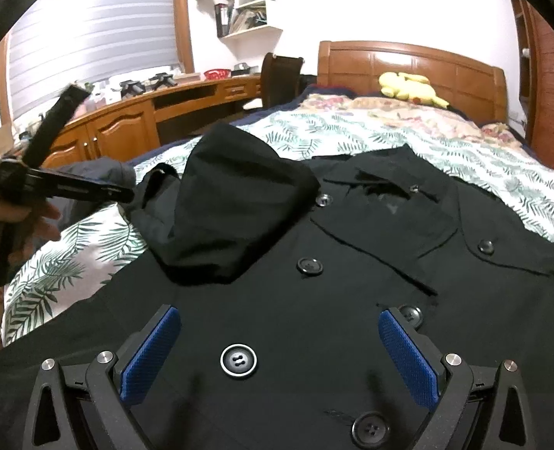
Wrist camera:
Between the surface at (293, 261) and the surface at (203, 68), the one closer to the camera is the surface at (293, 261).
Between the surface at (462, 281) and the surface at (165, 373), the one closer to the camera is the surface at (165, 373).
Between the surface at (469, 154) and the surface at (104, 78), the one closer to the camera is the surface at (469, 154).
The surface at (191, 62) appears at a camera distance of 60.0 in.
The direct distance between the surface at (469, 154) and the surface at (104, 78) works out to 76.8 in.
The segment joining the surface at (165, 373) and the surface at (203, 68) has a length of 85.7 in.
